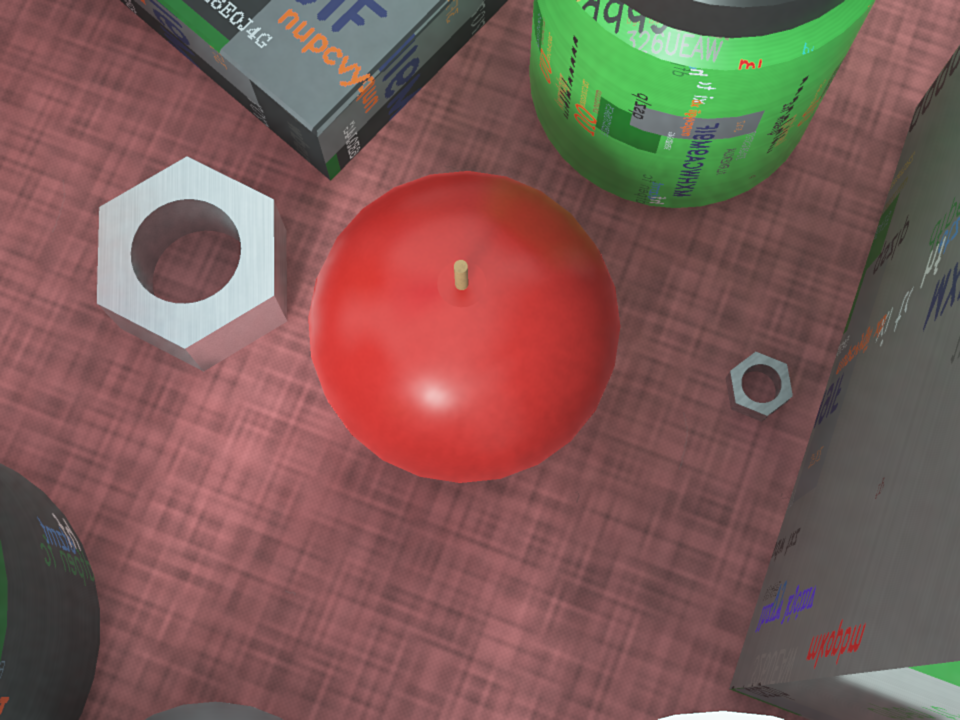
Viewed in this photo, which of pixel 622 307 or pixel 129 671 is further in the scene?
pixel 622 307

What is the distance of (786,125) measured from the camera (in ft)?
0.941

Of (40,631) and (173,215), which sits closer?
(40,631)

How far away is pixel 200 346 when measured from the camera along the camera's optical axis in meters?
0.299

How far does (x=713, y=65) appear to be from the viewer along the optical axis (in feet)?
0.819

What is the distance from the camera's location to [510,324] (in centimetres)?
25.7

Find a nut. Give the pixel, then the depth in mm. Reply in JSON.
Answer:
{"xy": [772, 372], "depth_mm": 309}

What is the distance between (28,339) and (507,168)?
0.389 feet

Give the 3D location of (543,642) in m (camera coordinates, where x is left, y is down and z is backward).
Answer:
(-0.014, 0.061, -0.299)

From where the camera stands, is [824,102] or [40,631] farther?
[824,102]

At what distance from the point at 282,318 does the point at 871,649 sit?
0.546 ft

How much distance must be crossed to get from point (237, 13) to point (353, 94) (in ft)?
0.108

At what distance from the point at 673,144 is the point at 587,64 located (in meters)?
0.027

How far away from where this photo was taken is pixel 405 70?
0.315m

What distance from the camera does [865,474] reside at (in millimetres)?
235

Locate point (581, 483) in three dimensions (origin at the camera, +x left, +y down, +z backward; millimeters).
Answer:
(-23, 28, -308)

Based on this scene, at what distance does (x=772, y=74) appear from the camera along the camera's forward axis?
0.835 ft

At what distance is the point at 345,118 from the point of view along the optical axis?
1.004 ft
